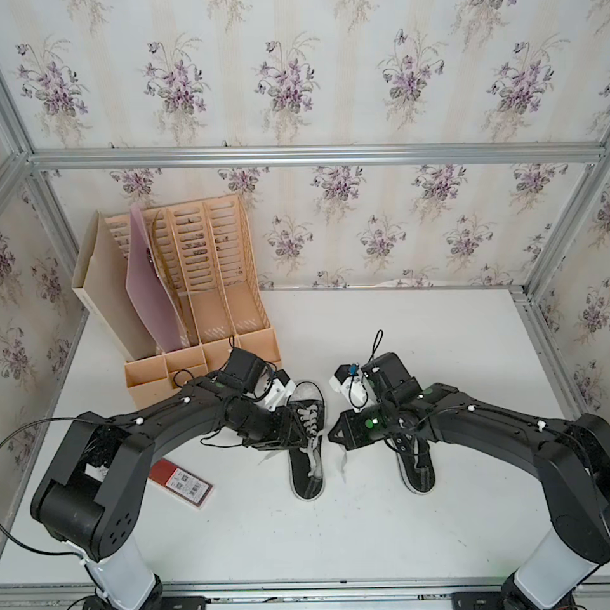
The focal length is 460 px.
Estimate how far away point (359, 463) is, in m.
0.913
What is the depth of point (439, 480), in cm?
89.8
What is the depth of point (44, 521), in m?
0.477
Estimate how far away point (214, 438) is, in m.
0.761
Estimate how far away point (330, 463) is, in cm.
92.2
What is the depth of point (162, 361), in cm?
96.8
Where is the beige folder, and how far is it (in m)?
(99, 279), 0.877 m
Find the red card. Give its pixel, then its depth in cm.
(171, 476), 88.9 cm
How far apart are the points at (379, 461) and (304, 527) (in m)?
0.192
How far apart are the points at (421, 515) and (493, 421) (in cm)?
37.3
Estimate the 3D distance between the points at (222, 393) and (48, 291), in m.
0.637
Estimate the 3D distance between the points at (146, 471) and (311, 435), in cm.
45.5
